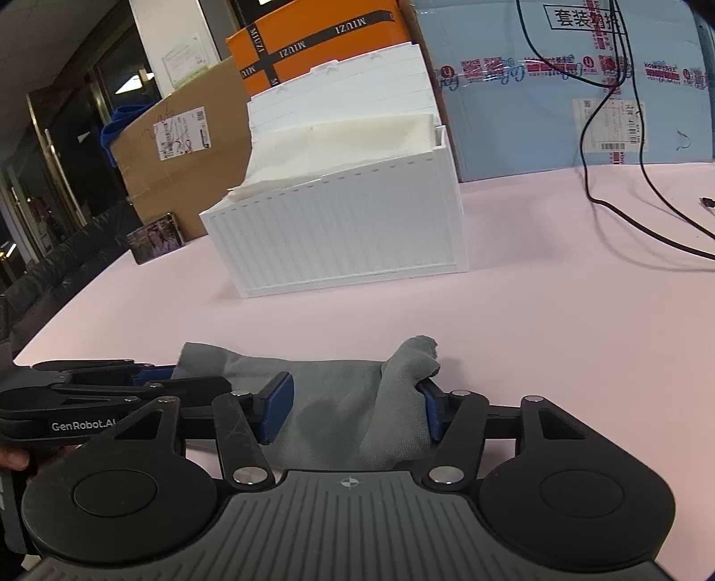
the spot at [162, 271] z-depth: 53.8 cm
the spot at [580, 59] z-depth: 26.0 cm
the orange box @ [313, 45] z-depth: 30.4 cm
